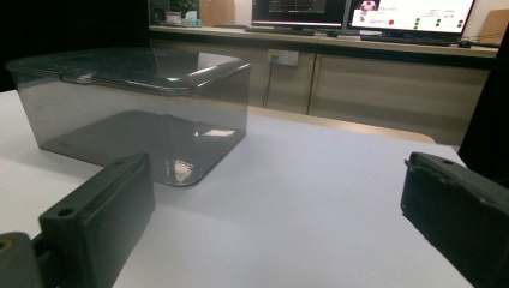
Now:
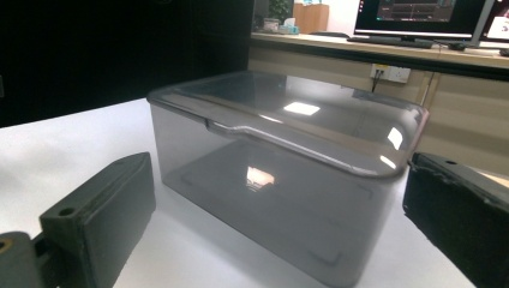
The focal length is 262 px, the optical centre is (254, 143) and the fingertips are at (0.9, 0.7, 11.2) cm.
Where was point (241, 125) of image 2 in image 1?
[86, 74]
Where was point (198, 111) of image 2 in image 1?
[53, 69]
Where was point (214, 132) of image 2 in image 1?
[68, 85]
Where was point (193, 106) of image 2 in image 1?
[49, 67]
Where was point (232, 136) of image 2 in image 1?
[82, 84]
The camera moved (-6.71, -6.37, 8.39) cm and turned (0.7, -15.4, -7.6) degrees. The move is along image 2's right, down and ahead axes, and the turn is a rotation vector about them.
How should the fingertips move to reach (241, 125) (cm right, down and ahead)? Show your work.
Match in image 1: (86, 74)
Lens distortion: small
With the camera's turn undone = (86, 74) rotated by (-0.7, 15.4, 7.6) degrees = (181, 70)
Disparity in x = 181 - 241 = -60 px
Pixels from centre = 181 - 254 = -73 px
Depth = (focal length * move right - pixels from centre * move ahead) / disparity = (262 * (-6.71) - (-73) * 8.39) / (-60) = (-1758.02 - (-612.47)) / (-60) = -1145.55 / (-60) = 19.1 cm
Right of the camera = (x - centre x) * depth / focal length = (241 - 254) * 19.1 / 262 = -0.9 cm
Down from the camera = (y - centre y) * depth / focal length = (125 - 143) * 19.1 / 262 = -1.3 cm
Offset = (right, down, depth) - fingertips = (-0.9, -1.3, 19.1) - (0.9, 0.7, 11.2) = (-1.8, -2.0, 7.9) cm
Between the fingers? no
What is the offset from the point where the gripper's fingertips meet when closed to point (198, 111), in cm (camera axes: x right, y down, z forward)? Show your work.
Match in image 1: (53, 69)
Lens distortion: small
With the camera's turn undone = (53, 69) rotated by (-0.7, 15.4, 7.6) degrees = (157, 65)
Disparity in y = 65 - 111 = -46 px
Pixels from centre = 65 - 143 = -78 px
Depth = (focal length * move down - pixels from centre * move ahead) / disparity = (262 * (-6.37) - (-78) * 8.39) / (-46) = (-1668.94 - (-654.42)) / (-46) = -1014.52 / (-46) = 22.1 cm
Right of the camera = (x - centre x) * depth / focal length = (198 - 254) * 22.1 / 262 = -4.7 cm
Down from the camera = (y - centre y) * depth / focal length = (111 - 143) * 22.1 / 262 = -2.7 cm
Offset = (right, down, depth) - fingertips = (-4.7, -2.7, 22.1) - (0.9, 0.7, 11.2) = (-5.6, -3.4, 10.9) cm
Between the fingers? no
